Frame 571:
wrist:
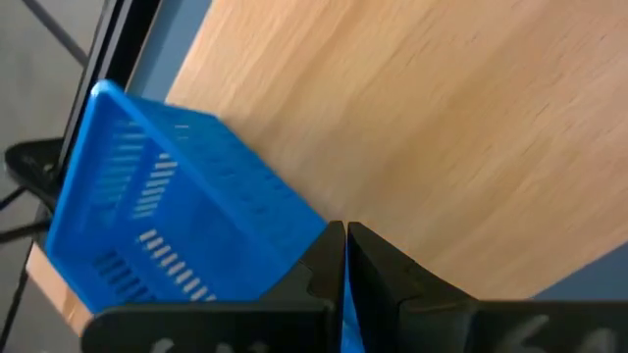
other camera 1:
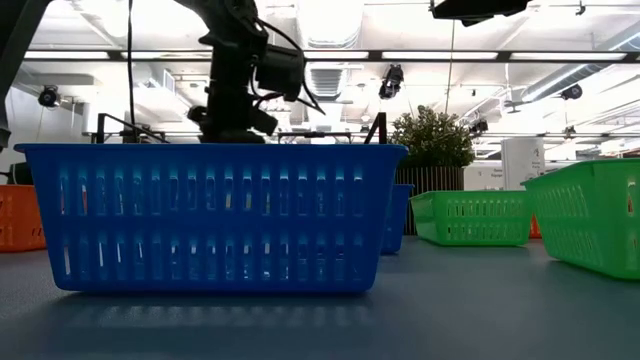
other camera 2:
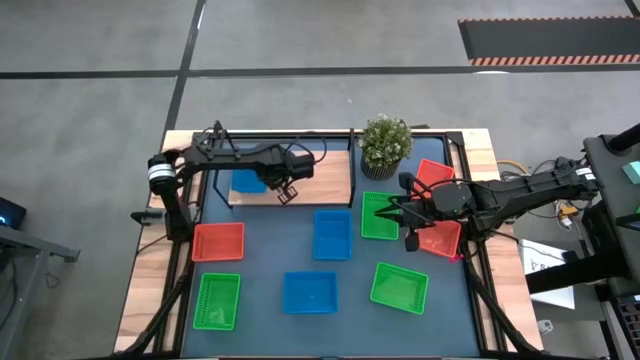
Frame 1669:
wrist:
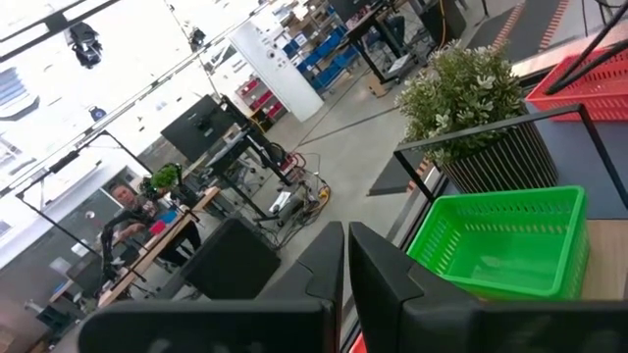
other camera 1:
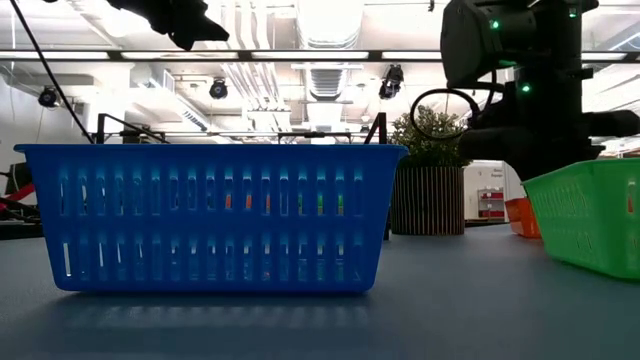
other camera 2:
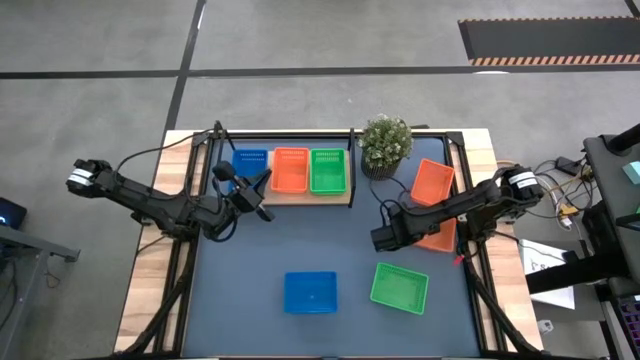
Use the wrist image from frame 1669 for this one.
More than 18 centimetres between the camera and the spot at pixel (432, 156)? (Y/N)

Y.

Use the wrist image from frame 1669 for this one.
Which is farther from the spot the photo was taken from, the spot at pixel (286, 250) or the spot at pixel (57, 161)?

The spot at pixel (57, 161).

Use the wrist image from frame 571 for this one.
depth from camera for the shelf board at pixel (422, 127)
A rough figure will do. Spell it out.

Thirteen centimetres.

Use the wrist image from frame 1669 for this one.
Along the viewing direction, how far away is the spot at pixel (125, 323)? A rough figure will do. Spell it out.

Three centimetres.

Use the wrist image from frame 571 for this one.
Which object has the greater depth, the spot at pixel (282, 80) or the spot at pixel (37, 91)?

The spot at pixel (37, 91).

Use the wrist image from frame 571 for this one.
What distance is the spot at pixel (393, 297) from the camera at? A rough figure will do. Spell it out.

Six centimetres.

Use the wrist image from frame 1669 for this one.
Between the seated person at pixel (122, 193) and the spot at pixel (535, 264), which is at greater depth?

The seated person at pixel (122, 193).

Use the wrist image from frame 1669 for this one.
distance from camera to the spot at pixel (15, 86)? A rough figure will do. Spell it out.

Three hundred twenty-four centimetres.

